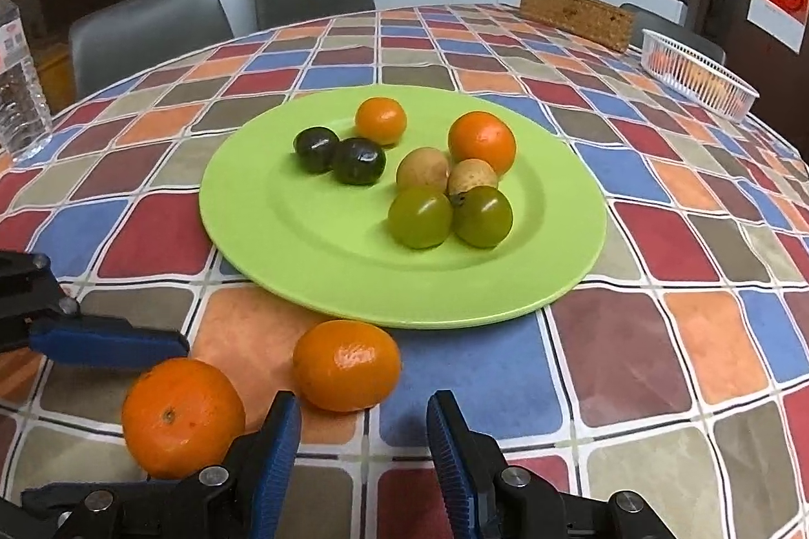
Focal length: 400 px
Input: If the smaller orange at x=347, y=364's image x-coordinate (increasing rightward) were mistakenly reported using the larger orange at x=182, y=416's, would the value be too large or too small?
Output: too small
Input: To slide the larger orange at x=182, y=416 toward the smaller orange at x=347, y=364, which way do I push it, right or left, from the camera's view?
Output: right
